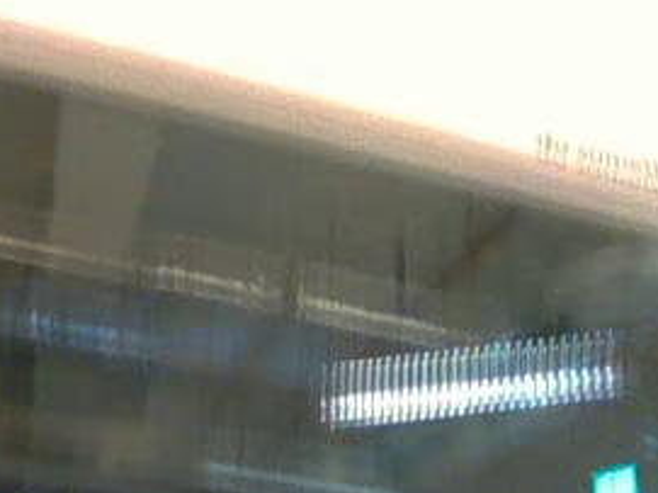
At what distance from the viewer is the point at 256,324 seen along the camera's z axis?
189.8 cm

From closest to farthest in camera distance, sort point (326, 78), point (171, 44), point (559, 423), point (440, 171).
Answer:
1. point (171, 44)
2. point (326, 78)
3. point (440, 171)
4. point (559, 423)

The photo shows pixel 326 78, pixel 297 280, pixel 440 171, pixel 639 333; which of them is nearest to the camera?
pixel 326 78

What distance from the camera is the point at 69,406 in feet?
7.110

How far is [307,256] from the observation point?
1.726 m

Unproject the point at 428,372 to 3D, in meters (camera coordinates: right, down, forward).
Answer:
(0.245, 0.318, 1.993)

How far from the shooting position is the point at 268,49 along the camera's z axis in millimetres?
839

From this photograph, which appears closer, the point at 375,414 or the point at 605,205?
the point at 605,205

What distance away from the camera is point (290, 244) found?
1.695 metres

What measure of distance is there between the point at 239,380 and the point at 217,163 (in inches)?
28.64

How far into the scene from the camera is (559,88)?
97.8cm

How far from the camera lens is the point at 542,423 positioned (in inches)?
82.92

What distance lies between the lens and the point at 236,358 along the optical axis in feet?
6.543

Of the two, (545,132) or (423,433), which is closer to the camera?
(545,132)

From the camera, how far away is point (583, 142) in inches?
37.02

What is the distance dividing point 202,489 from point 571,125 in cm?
188.6

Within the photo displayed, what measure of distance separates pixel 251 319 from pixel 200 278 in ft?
0.598

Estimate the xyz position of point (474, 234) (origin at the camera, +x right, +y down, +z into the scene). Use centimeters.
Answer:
(29.6, -2.3, 167.5)

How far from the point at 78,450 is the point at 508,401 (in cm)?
127.7

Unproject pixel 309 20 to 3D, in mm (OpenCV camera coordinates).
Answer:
(-24, -247, 886)

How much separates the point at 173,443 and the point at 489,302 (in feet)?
3.449

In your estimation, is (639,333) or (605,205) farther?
(639,333)

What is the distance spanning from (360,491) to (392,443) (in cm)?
28.9
